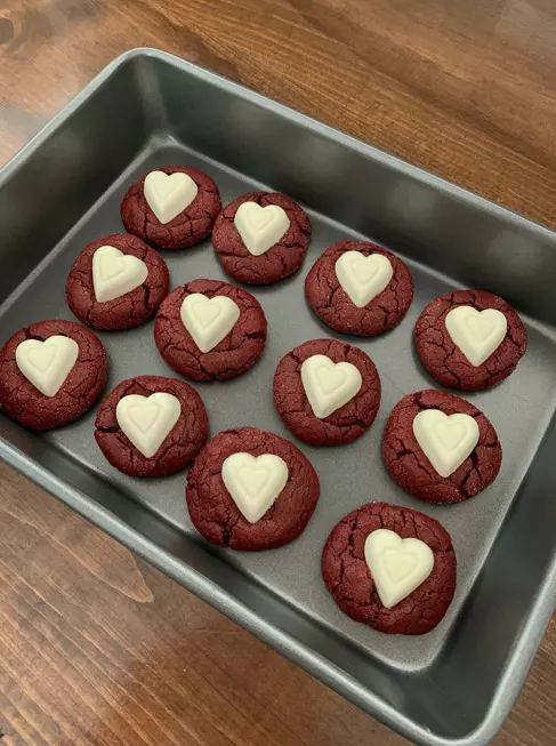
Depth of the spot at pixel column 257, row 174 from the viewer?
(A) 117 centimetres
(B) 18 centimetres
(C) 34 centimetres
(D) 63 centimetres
(D)
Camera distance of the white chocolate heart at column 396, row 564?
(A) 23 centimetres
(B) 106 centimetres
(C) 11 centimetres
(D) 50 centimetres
(D)
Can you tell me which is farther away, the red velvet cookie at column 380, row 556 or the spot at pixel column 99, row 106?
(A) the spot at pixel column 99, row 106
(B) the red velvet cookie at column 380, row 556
(A)
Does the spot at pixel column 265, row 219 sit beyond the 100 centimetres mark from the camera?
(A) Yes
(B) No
(B)
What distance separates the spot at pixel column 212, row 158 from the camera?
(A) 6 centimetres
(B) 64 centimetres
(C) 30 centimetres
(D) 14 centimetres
(B)
